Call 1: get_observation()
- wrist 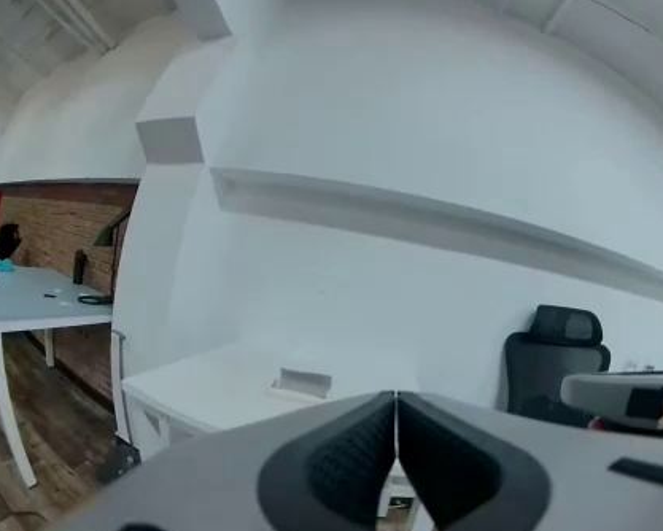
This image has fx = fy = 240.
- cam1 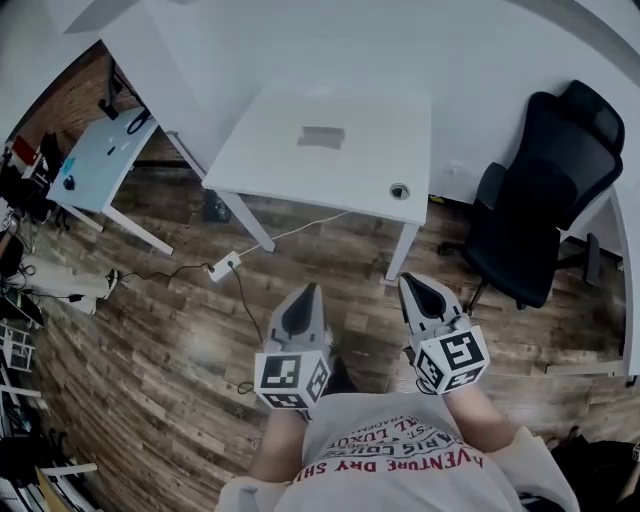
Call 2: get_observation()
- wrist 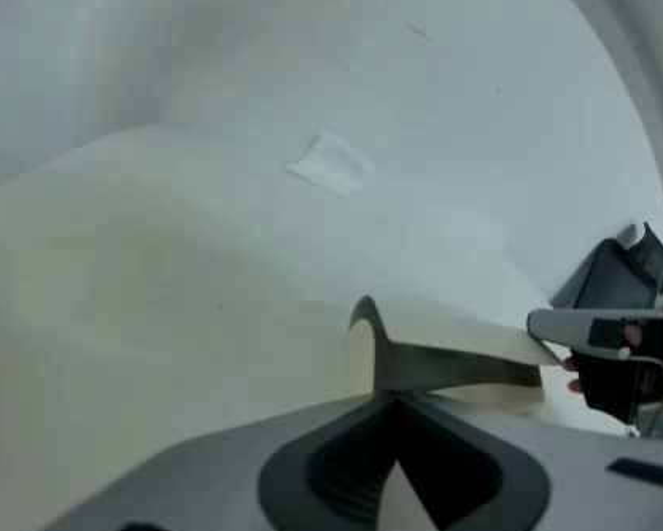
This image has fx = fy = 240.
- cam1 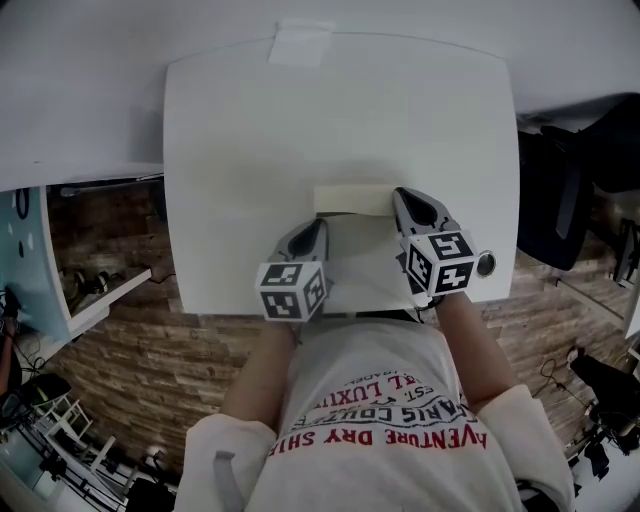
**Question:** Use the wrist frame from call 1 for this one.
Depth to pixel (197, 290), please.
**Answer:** Pixel (197, 290) sits about 1.127 metres away.

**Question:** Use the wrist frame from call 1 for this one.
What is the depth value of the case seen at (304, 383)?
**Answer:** I'd say 0.683 metres.

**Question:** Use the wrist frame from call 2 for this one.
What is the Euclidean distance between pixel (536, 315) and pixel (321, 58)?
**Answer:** It's about 0.443 metres.

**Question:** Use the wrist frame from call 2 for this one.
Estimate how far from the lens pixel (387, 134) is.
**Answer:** Roughly 0.380 metres from the viewpoint.

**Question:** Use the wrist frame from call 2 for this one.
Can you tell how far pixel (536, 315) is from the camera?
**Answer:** 0.145 metres.

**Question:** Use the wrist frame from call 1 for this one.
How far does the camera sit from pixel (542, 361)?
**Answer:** I'd estimate 0.736 metres.

